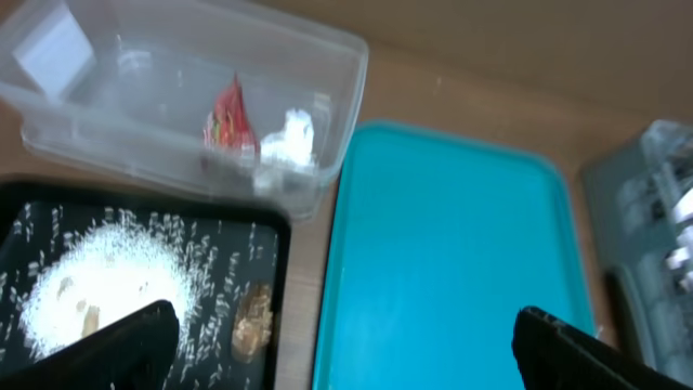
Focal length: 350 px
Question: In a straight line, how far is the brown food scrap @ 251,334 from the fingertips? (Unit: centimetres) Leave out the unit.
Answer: 24.6

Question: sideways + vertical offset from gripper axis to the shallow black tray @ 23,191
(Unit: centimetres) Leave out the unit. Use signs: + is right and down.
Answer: -30.2, 6.6

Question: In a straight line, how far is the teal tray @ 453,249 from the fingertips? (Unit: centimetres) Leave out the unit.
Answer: 34.0

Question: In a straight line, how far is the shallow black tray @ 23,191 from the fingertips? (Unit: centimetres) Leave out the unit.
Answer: 38.0

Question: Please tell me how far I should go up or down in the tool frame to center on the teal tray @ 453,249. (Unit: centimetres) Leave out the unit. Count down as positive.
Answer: 16.5

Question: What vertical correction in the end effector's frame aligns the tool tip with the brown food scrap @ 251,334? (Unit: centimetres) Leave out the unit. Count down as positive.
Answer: 17.3

